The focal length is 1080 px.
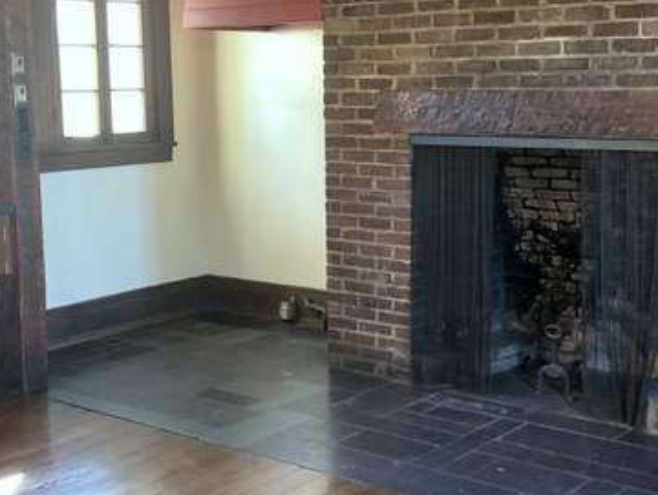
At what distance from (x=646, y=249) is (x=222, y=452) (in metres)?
1.92

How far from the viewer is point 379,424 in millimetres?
4651

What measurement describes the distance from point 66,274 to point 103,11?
5.06 feet

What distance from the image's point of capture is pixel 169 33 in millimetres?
6577

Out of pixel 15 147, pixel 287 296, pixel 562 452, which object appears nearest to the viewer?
pixel 562 452

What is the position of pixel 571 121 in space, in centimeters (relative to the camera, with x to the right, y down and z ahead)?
(102, -53, 453)

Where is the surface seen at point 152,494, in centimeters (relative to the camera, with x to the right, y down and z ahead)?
(-64, 90, 393)

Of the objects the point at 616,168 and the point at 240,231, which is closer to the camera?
the point at 616,168

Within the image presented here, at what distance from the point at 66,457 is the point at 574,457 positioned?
202 cm

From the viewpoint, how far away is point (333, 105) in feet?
17.8

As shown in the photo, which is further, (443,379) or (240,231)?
(240,231)

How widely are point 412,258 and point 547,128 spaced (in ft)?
3.24

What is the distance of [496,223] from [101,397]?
209 cm

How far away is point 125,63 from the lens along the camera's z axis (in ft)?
21.0

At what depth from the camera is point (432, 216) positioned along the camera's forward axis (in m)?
5.25

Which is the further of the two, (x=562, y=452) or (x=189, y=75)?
(x=189, y=75)

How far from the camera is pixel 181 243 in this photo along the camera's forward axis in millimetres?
6824

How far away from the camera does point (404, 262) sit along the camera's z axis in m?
5.23

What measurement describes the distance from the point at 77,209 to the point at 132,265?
1.77 ft

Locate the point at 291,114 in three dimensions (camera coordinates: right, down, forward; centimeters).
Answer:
(-22, -79, 640)

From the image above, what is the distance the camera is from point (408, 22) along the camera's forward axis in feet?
16.6

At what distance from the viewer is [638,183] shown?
4.45 meters

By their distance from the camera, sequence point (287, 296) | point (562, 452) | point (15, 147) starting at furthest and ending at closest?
point (287, 296)
point (15, 147)
point (562, 452)
